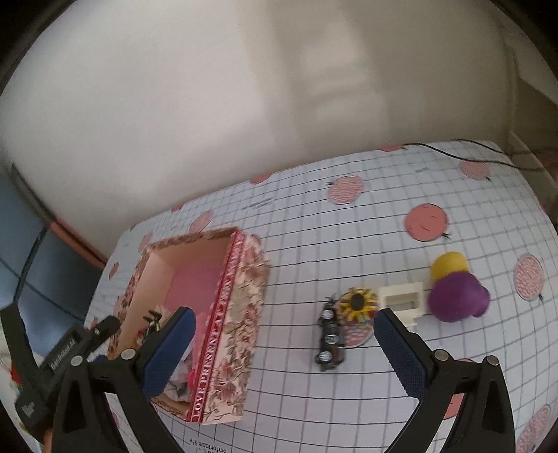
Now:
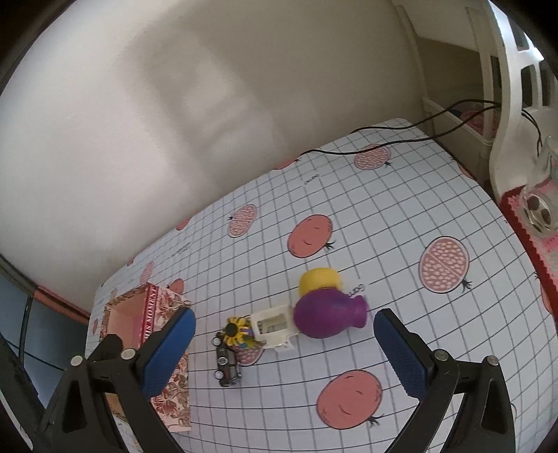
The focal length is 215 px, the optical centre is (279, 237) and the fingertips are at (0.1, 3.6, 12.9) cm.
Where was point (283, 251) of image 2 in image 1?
[400, 230]
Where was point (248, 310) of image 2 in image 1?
[358, 284]
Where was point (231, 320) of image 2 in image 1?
[356, 290]
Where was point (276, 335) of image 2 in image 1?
[406, 314]
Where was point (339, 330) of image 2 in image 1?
[465, 316]
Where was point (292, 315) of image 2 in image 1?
[425, 295]
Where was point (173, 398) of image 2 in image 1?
[235, 380]
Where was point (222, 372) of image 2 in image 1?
[330, 353]
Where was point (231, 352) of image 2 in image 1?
[341, 329]
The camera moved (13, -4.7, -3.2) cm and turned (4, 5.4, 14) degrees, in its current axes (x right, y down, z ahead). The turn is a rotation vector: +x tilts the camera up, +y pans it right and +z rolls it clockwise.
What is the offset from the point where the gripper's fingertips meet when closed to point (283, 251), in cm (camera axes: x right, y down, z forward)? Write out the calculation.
Match in image 1: (400, 230)
Lens distortion: too large to triangulate
Estimated depth ≈ 30.8 cm
Right of the camera = (x - centre x) * depth / focal length = (283 - 279) * 30.8 / 215 = 0.6 cm
Down from the camera = (y - centre y) * depth / focal length = (251 - 237) * 30.8 / 215 = 2.0 cm
From the fingertips = (right, down, depth) - fingertips = (0.6, 2.0, 30.8) - (0.1, 3.6, 12.9) = (0.5, -1.6, 17.9) cm
Is that point where the fingertips would close? no
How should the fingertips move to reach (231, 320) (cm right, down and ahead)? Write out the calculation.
Match in image 1: (356, 290)
Lens distortion: too large to triangulate
Estimated depth ≈ 23.8 cm
Right of the camera ≈ -5.8 cm
Down from the camera ≈ 9.8 cm
From the fingertips = (right, down, depth) - fingertips = (-5.8, 9.8, 23.8) - (0.1, 3.6, 12.9) = (-5.9, 6.2, 10.9) cm
Is that point where the fingertips would close? no
